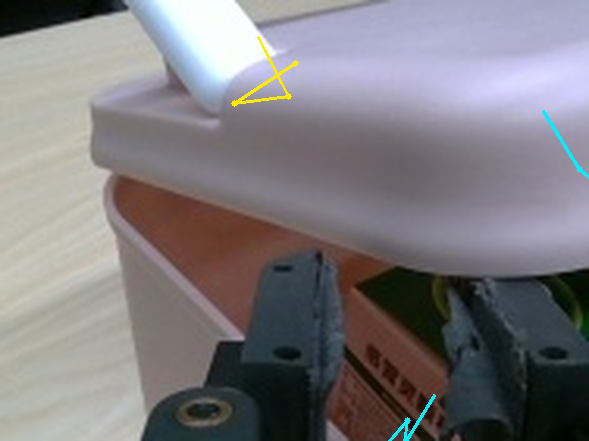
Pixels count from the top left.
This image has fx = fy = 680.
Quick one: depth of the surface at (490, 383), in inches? 3.2 inches
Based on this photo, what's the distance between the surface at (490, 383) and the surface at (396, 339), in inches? 6.0 inches
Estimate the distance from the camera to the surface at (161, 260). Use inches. 7.1 inches
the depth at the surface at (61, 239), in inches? 14.7 inches
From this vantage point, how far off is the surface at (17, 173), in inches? 16.5 inches
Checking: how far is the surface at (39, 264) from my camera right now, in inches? 14.1 inches
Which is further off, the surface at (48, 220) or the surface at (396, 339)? The surface at (48, 220)
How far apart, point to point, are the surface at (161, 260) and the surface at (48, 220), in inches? 9.0 inches
